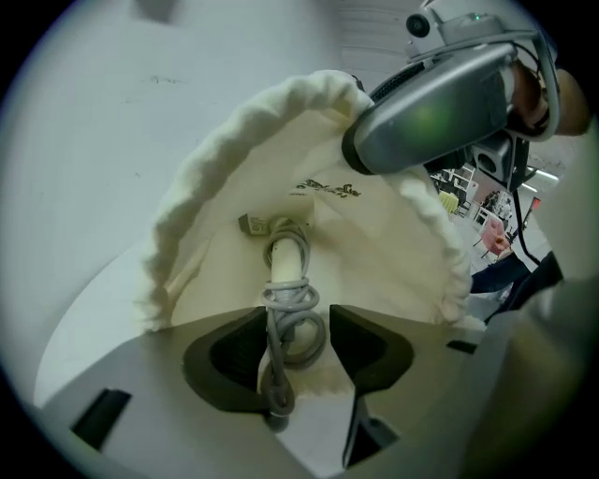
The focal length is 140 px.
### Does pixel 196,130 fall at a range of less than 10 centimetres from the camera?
No

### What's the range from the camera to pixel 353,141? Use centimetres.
4.4 centimetres

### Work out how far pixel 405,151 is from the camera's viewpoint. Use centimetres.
3.8 centimetres

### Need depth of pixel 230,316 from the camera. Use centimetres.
7.0 centimetres

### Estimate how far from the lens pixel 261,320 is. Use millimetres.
81 millimetres

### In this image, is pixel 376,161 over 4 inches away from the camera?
No

